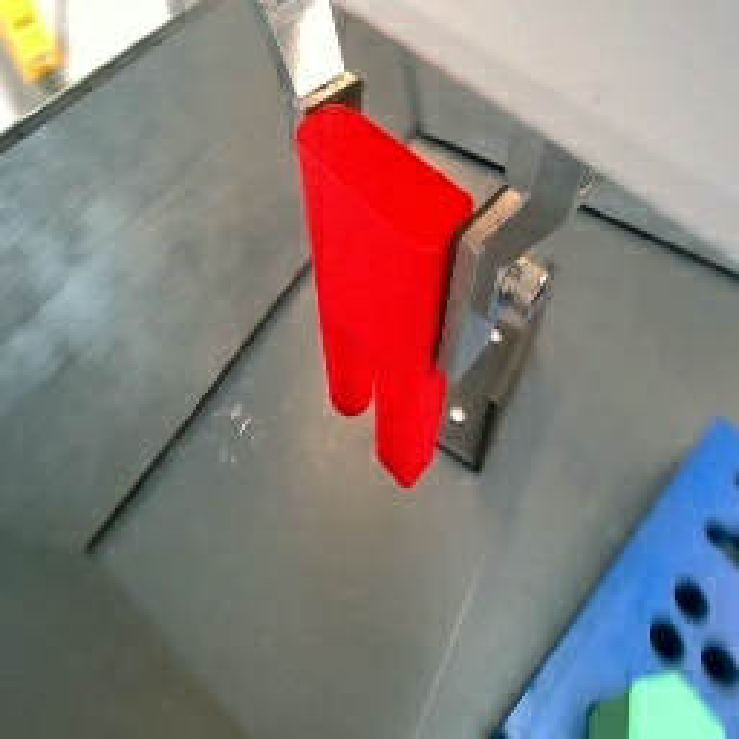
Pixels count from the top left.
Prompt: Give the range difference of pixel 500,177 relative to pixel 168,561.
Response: around 19.3 cm

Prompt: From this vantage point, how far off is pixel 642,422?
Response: around 37.3 cm

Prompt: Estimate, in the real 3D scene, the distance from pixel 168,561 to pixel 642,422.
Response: around 38.6 cm

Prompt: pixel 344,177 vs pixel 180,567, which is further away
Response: pixel 180,567

